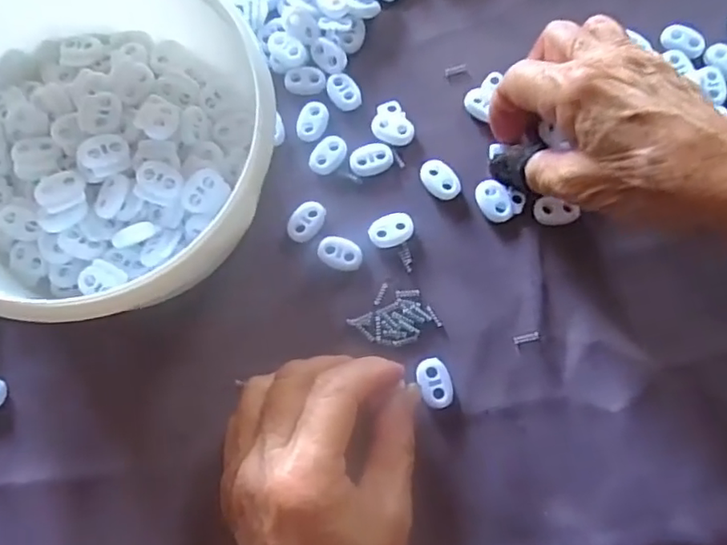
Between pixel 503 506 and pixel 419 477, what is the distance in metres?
0.038

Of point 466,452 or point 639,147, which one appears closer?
point 639,147

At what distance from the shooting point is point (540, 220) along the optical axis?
1.023ft

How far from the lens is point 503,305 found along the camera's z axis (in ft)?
0.992

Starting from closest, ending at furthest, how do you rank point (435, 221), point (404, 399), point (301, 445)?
point (301, 445), point (404, 399), point (435, 221)

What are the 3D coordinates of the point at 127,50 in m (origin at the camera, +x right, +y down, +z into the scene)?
(-0.119, -0.112, 0.303)

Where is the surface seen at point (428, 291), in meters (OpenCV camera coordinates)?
(0.032, 0.009, 0.304)

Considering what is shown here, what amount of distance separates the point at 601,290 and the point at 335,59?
0.180 m

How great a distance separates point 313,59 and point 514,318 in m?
0.173

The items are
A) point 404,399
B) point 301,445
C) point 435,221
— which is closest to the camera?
point 301,445

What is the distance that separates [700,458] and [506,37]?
0.233 m

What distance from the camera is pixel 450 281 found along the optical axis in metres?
0.306

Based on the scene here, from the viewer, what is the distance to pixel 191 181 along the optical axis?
281mm

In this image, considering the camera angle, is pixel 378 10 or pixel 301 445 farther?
pixel 378 10

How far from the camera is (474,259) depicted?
12.12 inches

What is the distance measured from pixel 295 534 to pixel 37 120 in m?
0.225

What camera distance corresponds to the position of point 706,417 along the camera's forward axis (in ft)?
0.957

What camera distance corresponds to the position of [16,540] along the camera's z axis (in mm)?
275

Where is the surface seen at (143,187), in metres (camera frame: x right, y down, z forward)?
(-0.102, -0.040, 0.280)

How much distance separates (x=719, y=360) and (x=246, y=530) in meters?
0.225

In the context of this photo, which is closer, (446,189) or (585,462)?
(585,462)

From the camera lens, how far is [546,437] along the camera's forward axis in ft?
0.941

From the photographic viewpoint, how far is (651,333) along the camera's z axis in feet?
0.980
